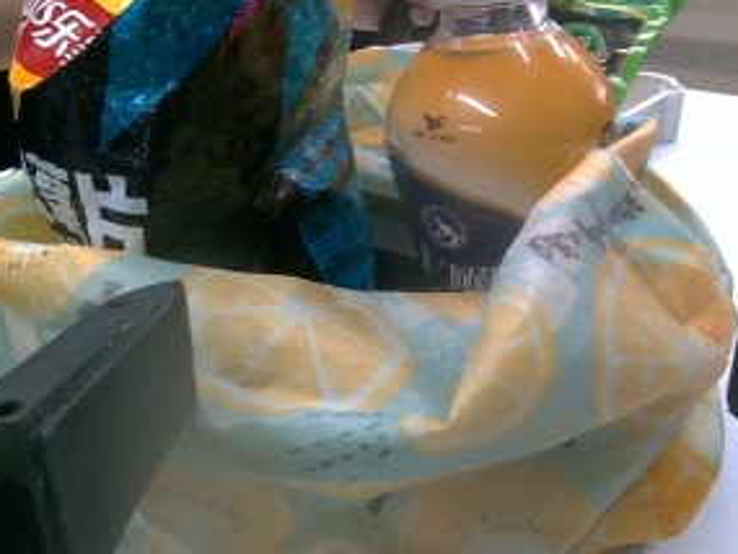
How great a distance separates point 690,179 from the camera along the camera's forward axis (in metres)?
0.340

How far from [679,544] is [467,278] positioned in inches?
4.25

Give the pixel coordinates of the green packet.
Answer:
[622, 3]

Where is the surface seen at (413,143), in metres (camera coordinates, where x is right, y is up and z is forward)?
(0.011, 0.033, 0.137)

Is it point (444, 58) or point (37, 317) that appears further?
point (444, 58)

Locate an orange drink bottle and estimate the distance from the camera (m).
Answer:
[501, 120], 0.124 m

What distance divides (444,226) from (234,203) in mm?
51

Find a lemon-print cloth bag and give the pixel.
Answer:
(379, 392)

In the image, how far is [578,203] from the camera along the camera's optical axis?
100 mm

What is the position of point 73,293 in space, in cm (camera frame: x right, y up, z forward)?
(-4.8, -0.3, 9.6)

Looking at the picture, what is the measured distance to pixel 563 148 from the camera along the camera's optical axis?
4.93 inches

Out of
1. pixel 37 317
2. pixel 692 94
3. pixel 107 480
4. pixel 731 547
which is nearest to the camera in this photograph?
pixel 107 480

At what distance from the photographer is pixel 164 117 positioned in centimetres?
10.8

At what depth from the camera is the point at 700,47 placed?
1361 millimetres

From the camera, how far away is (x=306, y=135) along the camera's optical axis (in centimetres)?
13.8

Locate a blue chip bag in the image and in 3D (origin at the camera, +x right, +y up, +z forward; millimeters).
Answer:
(182, 97), at (-35, 34, 108)

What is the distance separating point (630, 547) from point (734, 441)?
0.059 meters

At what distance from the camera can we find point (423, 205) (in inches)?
5.69

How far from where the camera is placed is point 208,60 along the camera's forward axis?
108 millimetres

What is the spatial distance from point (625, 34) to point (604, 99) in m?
0.312

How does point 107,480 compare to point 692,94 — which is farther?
point 692,94
